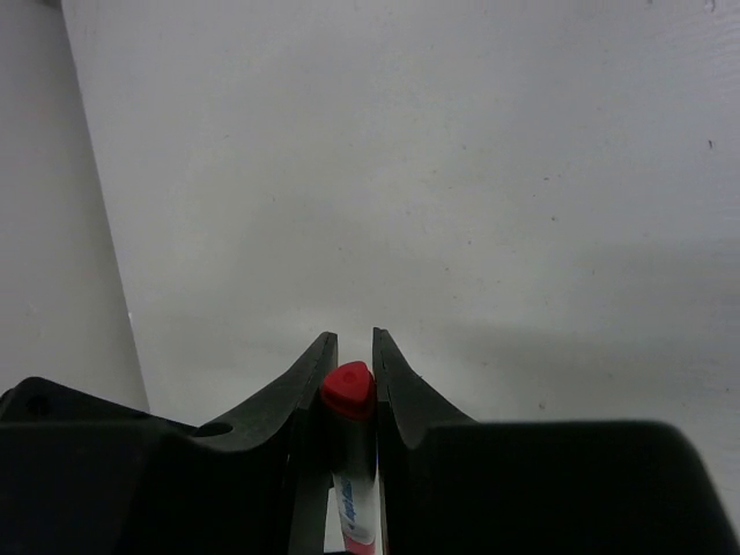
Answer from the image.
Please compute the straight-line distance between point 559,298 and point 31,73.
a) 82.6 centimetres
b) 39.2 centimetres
a

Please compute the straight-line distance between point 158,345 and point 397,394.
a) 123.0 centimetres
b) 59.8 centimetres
b

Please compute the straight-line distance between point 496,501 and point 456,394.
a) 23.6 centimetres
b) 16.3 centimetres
a

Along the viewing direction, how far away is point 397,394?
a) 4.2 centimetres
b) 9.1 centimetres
b

